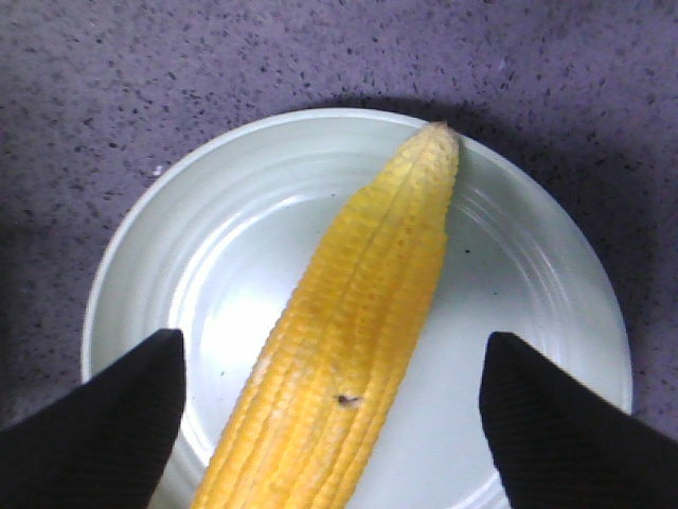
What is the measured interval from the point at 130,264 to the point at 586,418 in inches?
6.50

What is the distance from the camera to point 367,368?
161mm

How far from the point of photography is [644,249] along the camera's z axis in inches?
7.83

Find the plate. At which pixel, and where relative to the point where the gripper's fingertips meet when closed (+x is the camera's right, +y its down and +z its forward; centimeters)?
(212, 244), offset (-4.9, -2.7, 8.5)

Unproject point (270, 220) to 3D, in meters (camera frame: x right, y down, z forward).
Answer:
(-0.026, -0.007, 0.203)

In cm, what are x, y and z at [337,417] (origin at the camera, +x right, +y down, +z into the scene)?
(0.0, 5.5, 16.4)

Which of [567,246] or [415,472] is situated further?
[415,472]

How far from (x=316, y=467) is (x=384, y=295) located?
59 millimetres

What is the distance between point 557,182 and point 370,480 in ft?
0.450

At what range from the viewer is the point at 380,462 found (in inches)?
8.29

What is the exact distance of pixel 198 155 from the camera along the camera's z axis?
18.8 centimetres

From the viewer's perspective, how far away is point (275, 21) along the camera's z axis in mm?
209

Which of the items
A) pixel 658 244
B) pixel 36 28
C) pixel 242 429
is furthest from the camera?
pixel 36 28

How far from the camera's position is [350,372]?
16.1cm

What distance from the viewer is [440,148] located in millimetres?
165

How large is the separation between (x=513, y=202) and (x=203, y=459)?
0.160 m

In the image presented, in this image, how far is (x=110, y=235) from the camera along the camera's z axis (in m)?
0.227

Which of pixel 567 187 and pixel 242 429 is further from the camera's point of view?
pixel 567 187
